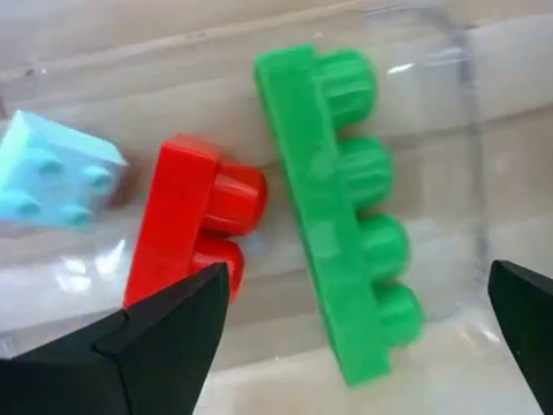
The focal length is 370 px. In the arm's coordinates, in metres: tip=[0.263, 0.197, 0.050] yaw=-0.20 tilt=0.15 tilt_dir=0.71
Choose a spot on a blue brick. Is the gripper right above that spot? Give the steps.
Blue brick: pixel (50, 182)
Going straight down, the gripper lands at: (349, 247)
Offset right in the image ~ -0.103 m
Offset up in the image ~ 0.024 m
Image right, in the arm's axes = (cos(yaw), sin(yaw)) = (cos(-0.20), sin(-0.20)) = (0.980, -0.199)
Image up, in the arm's axes = (-sin(yaw), cos(yaw)) = (0.199, 0.980)
Move = offset right * image right + offset up * image up = -0.103 * (0.980, -0.199) + 0.024 * (0.199, 0.980) = (-0.096, 0.044) m
New position = tip + move = (0.263, 0.197) + (-0.096, 0.044) = (0.167, 0.241) m
Length of the move = sqrt((-0.096)**2 + 0.044**2) = 0.106 m
Lined up (within 0.02 m)? 0.106 >= 0.02, so no
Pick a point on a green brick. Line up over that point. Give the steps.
Green brick: pixel (316, 87)
Going straight down, the gripper lands at: (349, 247)
Offset right in the image ~ -0.012 m
Offset up in the image ~ 0.055 m
Image right, in the arm's axes = (cos(yaw), sin(yaw)) = (cos(-0.20), sin(-0.20)) = (0.980, -0.199)
Image up, in the arm's axes = (-sin(yaw), cos(yaw)) = (0.199, 0.980)
Move = offset right * image right + offset up * image up = -0.012 * (0.980, -0.199) + 0.055 * (0.199, 0.980) = (-0.001, 0.056) m
New position = tip + move = (0.263, 0.197) + (-0.001, 0.056) = (0.262, 0.253) m
Length of the move = sqrt((-0.001)**2 + 0.056**2) = 0.056 m
Lined up to begin with (within 0.02 m)? 0.056 >= 0.02, so no
